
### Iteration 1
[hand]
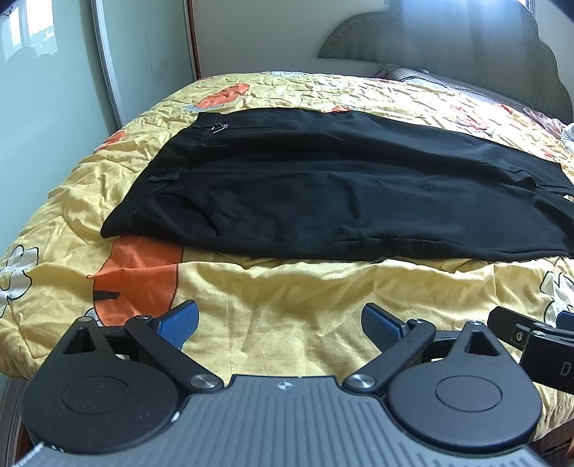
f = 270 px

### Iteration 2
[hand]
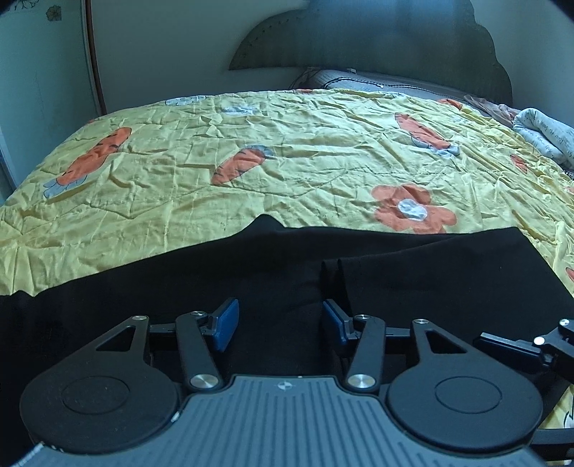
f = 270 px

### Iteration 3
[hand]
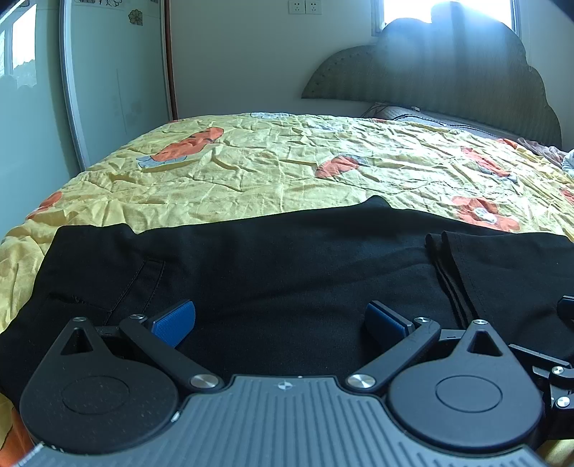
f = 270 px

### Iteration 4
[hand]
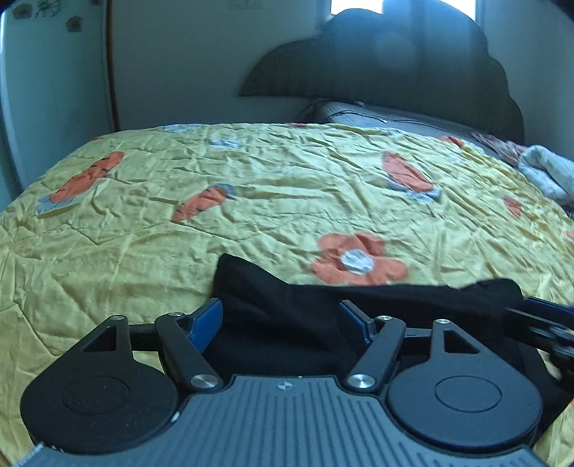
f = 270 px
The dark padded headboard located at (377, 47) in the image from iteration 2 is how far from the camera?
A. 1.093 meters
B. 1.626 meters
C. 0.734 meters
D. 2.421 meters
A
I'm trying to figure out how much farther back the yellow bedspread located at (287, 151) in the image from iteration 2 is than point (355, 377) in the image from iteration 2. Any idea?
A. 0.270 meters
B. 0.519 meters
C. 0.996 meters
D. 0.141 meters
A
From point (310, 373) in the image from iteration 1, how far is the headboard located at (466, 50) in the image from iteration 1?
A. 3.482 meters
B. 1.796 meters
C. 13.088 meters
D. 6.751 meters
B
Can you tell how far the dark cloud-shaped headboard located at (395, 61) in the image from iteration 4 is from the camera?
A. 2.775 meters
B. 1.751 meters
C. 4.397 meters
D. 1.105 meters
D
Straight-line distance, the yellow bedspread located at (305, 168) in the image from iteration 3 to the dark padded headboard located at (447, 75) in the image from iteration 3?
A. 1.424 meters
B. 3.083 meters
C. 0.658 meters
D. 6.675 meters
A
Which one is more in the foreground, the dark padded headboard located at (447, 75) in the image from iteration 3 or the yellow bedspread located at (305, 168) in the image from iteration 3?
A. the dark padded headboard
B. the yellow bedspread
B
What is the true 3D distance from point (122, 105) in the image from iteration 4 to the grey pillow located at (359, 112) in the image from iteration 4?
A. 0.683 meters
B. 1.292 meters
B
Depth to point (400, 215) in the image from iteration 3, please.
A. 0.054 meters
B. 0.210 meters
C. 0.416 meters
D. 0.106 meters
B
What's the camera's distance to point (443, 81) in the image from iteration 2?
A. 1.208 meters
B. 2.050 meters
A
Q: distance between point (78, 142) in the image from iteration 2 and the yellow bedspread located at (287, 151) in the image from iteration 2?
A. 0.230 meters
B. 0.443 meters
B
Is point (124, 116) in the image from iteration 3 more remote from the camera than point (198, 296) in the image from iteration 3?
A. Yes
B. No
A
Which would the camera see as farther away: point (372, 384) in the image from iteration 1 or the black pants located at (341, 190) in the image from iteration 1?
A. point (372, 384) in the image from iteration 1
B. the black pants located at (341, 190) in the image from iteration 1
B
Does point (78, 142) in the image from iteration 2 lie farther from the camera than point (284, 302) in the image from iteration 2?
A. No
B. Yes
B
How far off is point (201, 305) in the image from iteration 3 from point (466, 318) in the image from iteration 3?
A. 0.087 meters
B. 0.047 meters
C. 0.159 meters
C
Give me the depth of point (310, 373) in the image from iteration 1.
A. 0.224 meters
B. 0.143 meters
B
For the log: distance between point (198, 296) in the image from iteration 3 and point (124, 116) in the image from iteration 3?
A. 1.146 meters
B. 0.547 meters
A
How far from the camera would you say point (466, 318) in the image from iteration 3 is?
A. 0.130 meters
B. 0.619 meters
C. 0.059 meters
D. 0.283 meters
A
